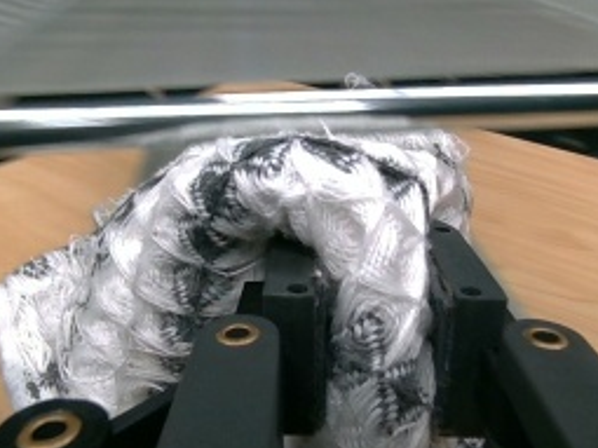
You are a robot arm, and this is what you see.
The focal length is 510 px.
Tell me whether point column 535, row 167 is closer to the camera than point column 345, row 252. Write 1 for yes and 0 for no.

0

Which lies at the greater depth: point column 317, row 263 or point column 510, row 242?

Point column 510, row 242

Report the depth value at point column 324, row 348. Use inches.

Roughly 3.2 inches

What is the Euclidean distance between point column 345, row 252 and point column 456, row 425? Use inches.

Roughly 1.3 inches

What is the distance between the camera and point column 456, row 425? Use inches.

Roughly 3.1 inches

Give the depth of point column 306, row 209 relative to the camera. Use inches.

Roughly 3.3 inches

